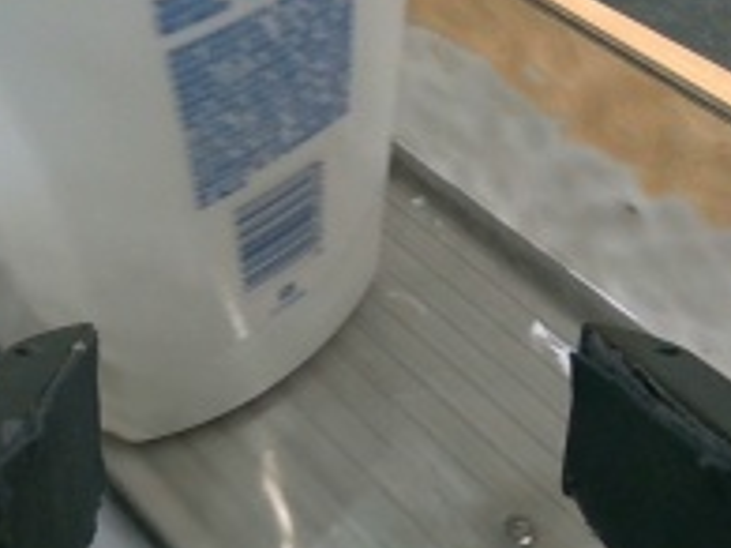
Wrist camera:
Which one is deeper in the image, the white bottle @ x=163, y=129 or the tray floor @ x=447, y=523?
The tray floor.
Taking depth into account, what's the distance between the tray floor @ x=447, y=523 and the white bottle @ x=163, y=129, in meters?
0.126 meters.
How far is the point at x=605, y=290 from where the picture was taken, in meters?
0.249 meters.
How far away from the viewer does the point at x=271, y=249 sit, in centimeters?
17.2 centimeters.
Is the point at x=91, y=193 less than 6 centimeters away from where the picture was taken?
No.
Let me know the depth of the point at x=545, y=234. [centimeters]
25.5 centimeters.
